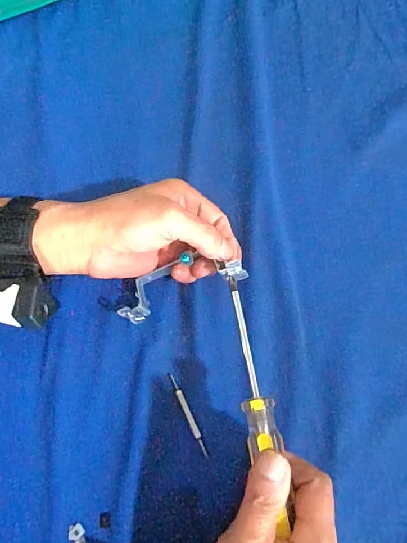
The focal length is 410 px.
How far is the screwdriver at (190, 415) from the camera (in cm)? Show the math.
Edge pixels: (169, 373), (207, 457)
Actual span across the view ≈ 7.6 cm
Span in pixels = √((207 - 169)² + (457 - 373)²) = 92 px
Depth = focal length · actual span / span in pixels = 410 · 7.6 / 92 = 33.9 cm
